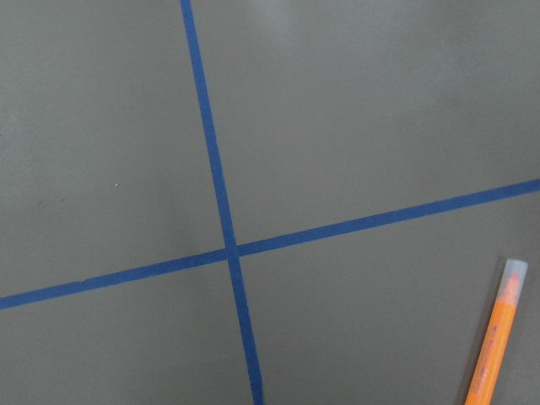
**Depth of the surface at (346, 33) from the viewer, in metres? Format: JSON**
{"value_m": 0.354}

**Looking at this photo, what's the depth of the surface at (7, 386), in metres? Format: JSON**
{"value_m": 0.319}

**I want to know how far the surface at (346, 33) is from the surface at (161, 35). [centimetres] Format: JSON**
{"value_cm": 16.9}

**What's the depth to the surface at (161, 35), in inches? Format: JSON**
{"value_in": 14.2}

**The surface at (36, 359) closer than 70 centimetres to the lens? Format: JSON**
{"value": true}

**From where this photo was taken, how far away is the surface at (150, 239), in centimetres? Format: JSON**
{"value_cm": 33.3}

